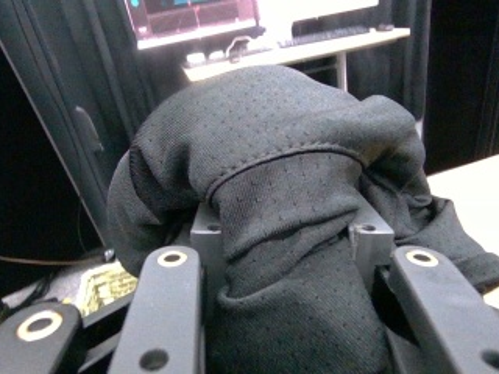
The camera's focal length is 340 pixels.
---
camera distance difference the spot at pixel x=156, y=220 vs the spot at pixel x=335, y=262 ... 26mm
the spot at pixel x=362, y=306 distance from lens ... 71mm
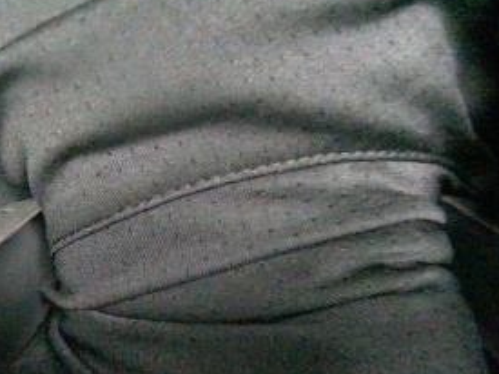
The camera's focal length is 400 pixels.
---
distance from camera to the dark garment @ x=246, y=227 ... 83mm
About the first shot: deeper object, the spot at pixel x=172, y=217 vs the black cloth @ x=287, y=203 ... the spot at pixel x=172, y=217
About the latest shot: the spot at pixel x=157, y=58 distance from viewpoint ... 81mm
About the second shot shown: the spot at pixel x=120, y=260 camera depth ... 83mm
